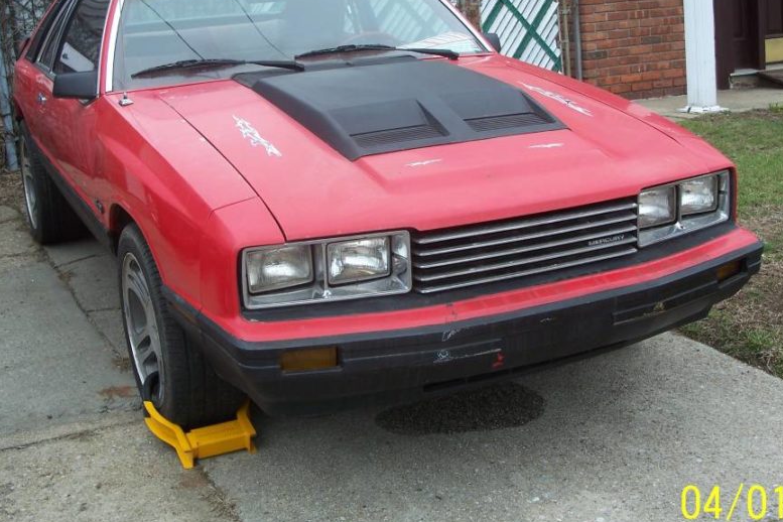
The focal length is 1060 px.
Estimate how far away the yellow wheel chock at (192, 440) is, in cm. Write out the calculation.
Edges: (147, 427), (256, 431)
Physical span ≈ 35.7 cm
Apparent span = √((256 − 147)² + (431 − 427)²) = 109 px
Depth = focal length × physical span / apparent span = 1060 × 35.7 / 109 = 347.2 cm
